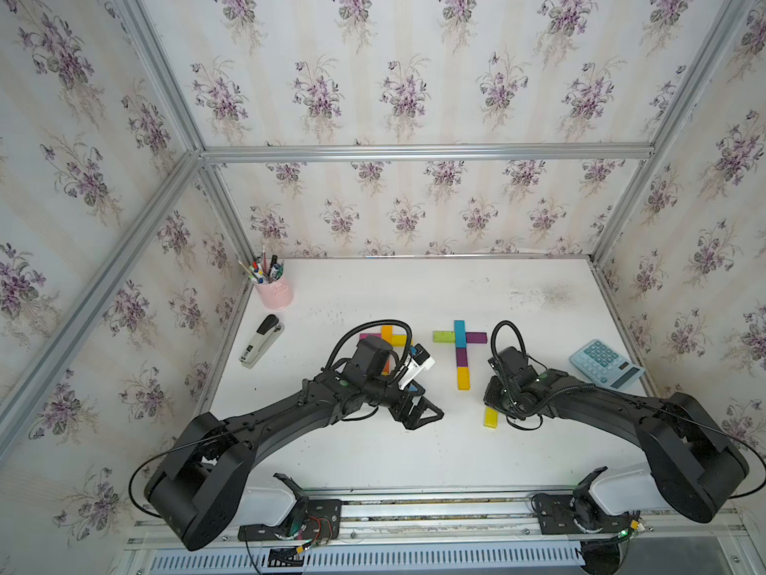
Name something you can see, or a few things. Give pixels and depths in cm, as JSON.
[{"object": "teal wooden block", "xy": [459, 326], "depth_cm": 105.7}, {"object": "pink metal pen bucket", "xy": [279, 294], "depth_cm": 104.7}]
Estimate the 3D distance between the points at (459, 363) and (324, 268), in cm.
58.8
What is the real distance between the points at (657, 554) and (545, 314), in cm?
59.8
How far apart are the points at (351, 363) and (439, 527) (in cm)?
38.9
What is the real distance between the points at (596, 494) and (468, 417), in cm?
32.1
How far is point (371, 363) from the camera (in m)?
0.673
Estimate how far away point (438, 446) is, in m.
0.850
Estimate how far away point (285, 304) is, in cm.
111.0
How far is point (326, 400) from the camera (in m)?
0.578
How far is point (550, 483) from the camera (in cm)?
79.7
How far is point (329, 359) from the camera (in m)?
0.686
